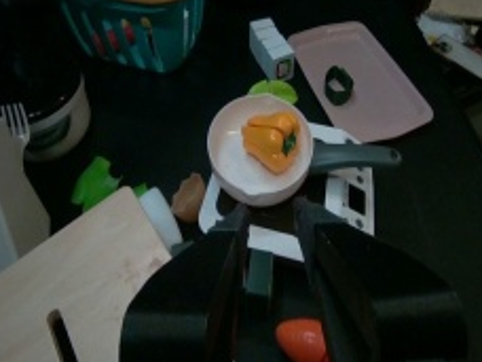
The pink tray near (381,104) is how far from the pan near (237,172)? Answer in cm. Estimated: 24.8 cm.
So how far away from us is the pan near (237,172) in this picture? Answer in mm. Its depth is about 362 mm.
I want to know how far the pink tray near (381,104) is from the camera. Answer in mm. Maybe 483 mm.
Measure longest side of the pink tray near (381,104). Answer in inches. That's around 8.2 in.
